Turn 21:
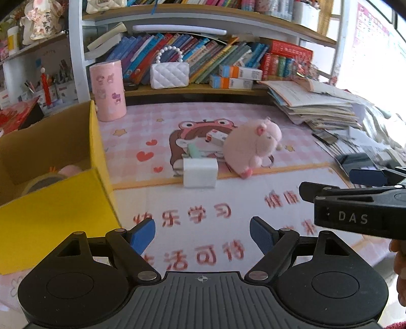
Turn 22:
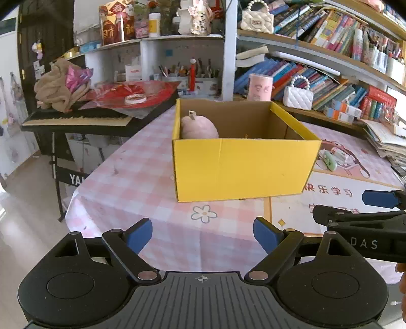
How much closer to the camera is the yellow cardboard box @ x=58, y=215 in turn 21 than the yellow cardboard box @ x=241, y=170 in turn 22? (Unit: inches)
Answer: 5.6 inches
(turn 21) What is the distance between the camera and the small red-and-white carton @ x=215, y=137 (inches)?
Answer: 15.5 inches
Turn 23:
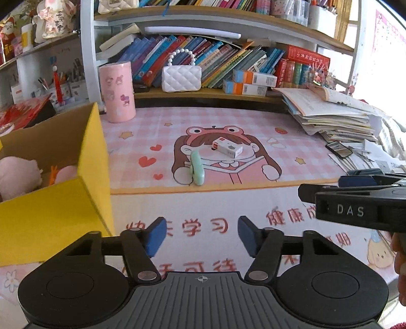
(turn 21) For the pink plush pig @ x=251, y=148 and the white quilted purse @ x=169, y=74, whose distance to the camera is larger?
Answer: the white quilted purse
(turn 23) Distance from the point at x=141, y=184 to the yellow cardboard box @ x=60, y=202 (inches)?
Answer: 6.6 inches
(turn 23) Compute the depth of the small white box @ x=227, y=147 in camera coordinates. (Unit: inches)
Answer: 14.6 inches
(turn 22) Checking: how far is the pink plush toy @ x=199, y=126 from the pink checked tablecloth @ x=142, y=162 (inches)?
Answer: 6.0 inches
